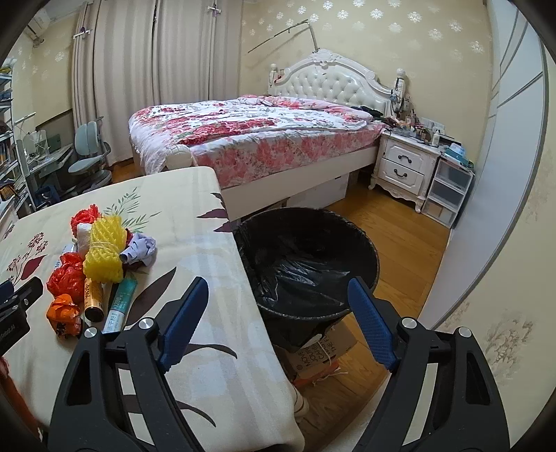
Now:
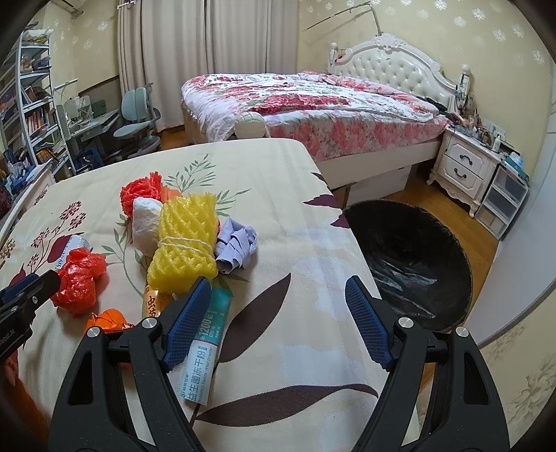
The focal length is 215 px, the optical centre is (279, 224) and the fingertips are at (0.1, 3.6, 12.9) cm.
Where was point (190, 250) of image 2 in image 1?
[104, 249]
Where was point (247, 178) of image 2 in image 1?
[161, 204]
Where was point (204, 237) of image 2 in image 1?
[113, 241]
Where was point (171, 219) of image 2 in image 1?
[95, 232]
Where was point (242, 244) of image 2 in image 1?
[139, 246]
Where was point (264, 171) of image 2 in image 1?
[173, 197]
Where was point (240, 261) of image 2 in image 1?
[135, 256]
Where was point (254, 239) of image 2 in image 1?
[152, 245]
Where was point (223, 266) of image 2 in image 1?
[124, 258]
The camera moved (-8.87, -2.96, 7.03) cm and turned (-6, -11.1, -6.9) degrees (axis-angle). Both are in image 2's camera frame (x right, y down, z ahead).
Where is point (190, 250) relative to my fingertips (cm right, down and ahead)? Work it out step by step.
In image 1: (104, 249)
Lens distortion: significant, but it mostly cancels in the depth
Corrected for the turn = (104, 249) rotated by (6, 11.1, 6.9) degrees = (164, 208)
Shift in y = 208 − 250 = -42 px
Pixels from centre = 208 − 224 = -16 px
Depth = (focal length × move down − pixels from centre × move ahead) ÷ shift = (215 × (-2.96) − (-16) × 7.03) ÷ (-42) = (-636.4 − (-112.48)) ÷ (-42) = -523.92 ÷ (-42) = 12.5 cm
Right of the camera ≈ -5.5 cm
Down from the camera ≈ 1.6 cm
From the fingertips = (right, down, depth) − fingertips = (-5.5, 1.6, 12.5) − (0.1, 3.6, 12.9) = (-5.6, -2.0, -0.4) cm
Between the fingers? no
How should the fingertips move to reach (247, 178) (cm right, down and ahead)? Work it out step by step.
In image 1: (161, 204)
Lens distortion: too large to triangulate
Estimated depth ≈ 29.5 cm
Right of the camera = (x − centre x) × depth ÷ focal length = (247 − 279) × 29.5 ÷ 215 = -4.4 cm
Down from the camera = (y − centre y) × depth ÷ focal length = (178 − 224) × 29.5 ÷ 215 = -6.3 cm
From the fingertips = (right, down, depth) − fingertips = (-4.4, -6.3, 29.5) − (0.1, 3.6, 12.9) = (-4.5, -9.9, 16.6) cm
Between the fingers? no
